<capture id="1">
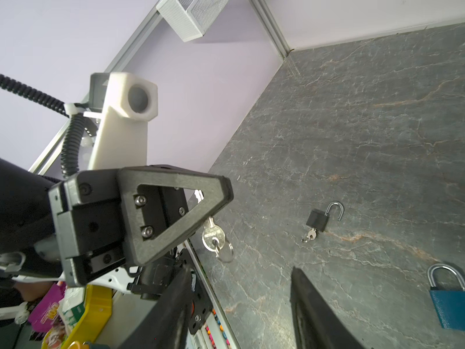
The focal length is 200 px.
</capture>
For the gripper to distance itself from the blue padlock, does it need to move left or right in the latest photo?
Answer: Left.
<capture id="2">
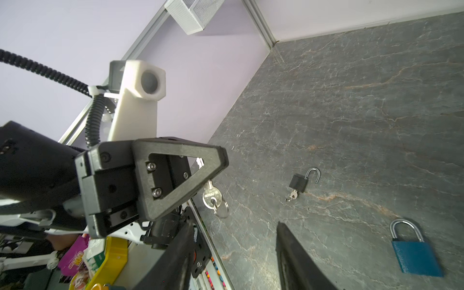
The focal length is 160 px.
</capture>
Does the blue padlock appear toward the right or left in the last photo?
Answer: Right.
